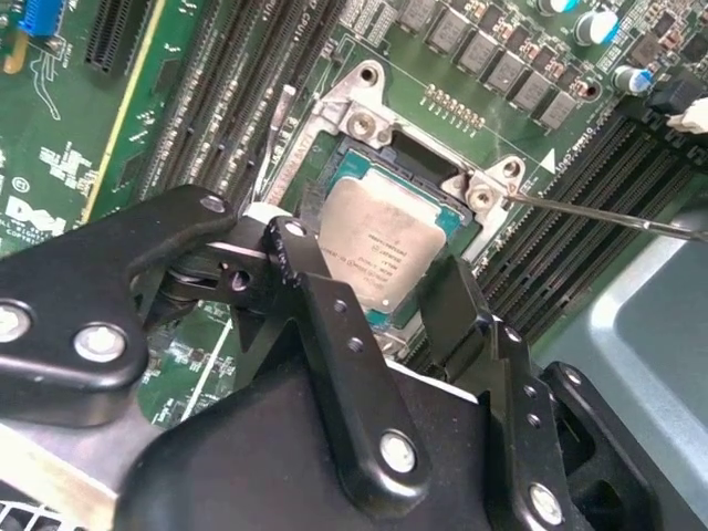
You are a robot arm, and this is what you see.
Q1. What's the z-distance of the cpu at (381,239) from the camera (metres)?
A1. 0.151 metres

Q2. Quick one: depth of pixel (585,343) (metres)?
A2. 0.170 metres

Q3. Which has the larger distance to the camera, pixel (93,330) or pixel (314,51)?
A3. pixel (314,51)

